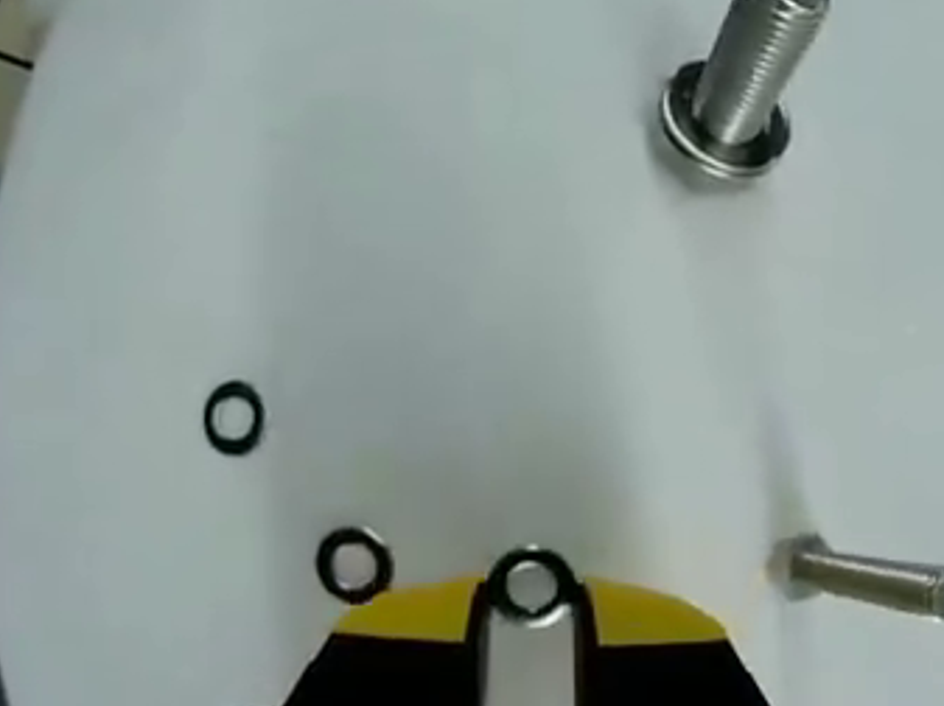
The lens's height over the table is 14 centimeters.
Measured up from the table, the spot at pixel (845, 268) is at 0 centimeters.
